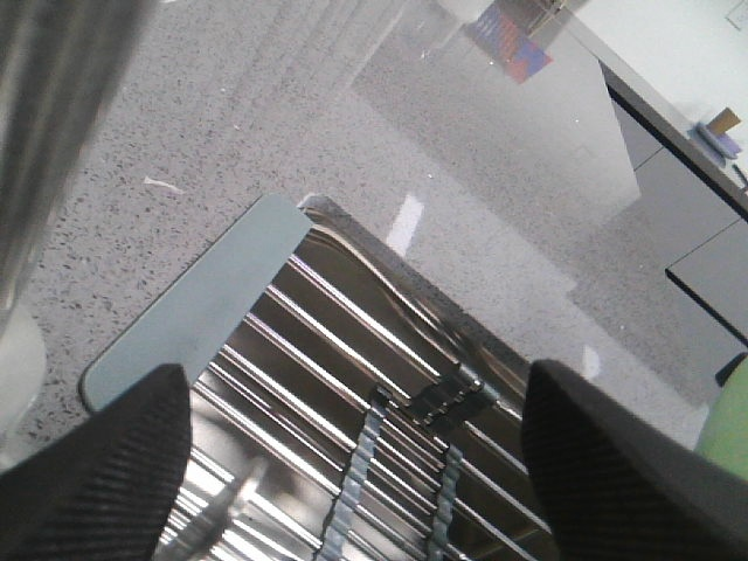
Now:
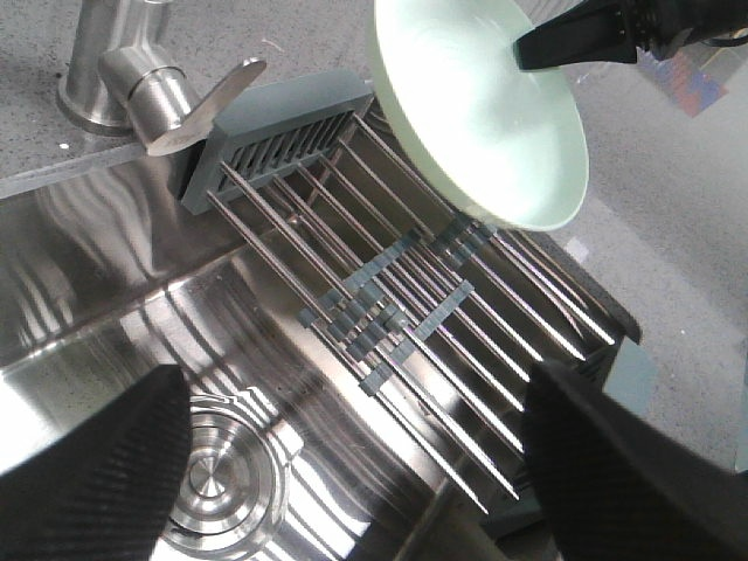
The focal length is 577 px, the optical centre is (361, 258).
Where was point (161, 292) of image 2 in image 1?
out of view
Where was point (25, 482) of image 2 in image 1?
on the gripper
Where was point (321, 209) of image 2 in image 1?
[255, 391]
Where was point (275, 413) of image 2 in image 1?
out of view
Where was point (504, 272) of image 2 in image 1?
[501, 434]
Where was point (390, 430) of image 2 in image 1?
out of view
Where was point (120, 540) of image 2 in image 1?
on the gripper
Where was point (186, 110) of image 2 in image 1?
out of view
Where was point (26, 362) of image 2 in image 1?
out of view
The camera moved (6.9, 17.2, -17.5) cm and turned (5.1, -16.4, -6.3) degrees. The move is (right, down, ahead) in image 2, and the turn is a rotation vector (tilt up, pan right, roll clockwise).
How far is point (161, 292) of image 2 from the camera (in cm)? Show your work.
Same point in image 1: out of view, so can't triangulate
Depth by eye ≈ 53.9 cm
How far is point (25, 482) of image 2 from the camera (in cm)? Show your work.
Same point in image 1: it moves with the camera, so can't triangulate
Depth by eye ≈ 7.3 cm
